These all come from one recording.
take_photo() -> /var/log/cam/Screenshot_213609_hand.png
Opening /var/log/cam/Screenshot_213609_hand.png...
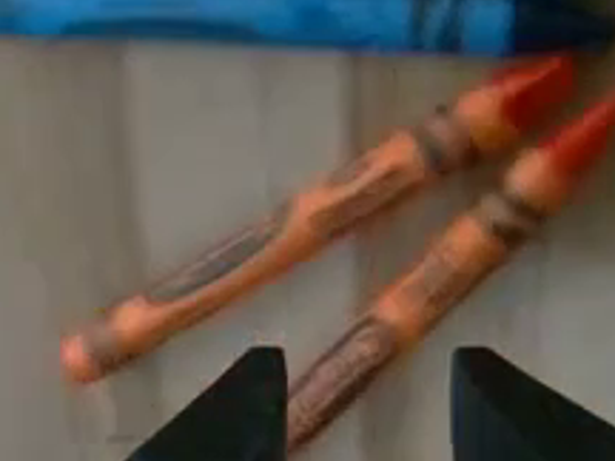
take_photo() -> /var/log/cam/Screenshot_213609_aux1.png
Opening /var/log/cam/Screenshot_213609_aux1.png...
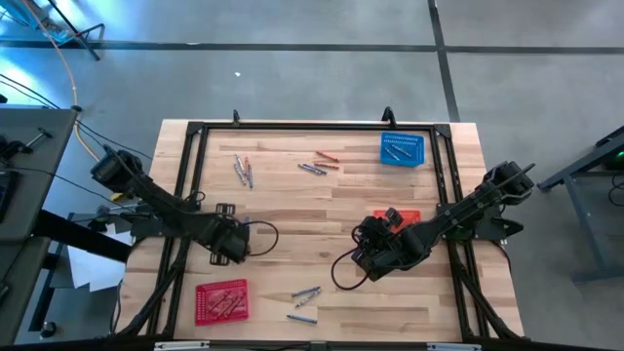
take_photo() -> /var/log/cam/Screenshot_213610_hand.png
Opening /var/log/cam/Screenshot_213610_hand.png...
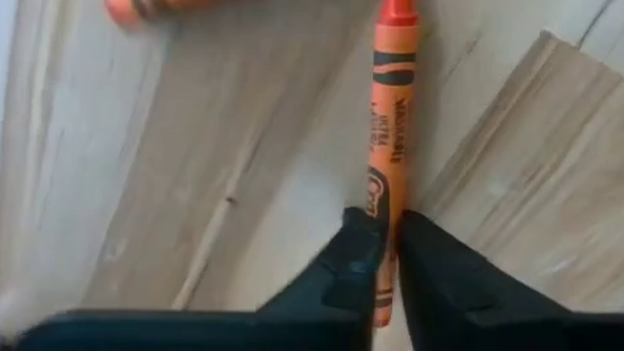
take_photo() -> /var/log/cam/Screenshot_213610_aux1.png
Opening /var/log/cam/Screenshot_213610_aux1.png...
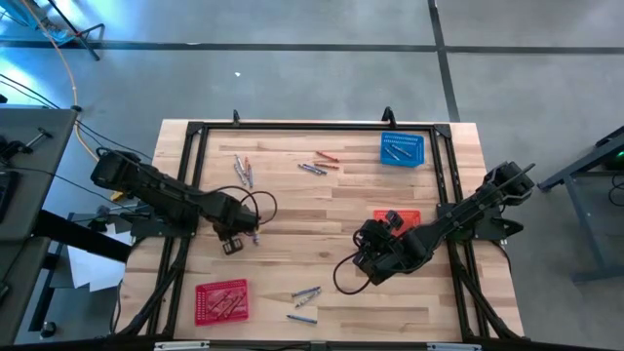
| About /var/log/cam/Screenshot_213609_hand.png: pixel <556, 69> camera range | 113 millimetres |
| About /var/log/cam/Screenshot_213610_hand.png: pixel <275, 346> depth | 36 millimetres |
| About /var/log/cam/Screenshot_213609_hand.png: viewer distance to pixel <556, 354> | 131 millimetres |
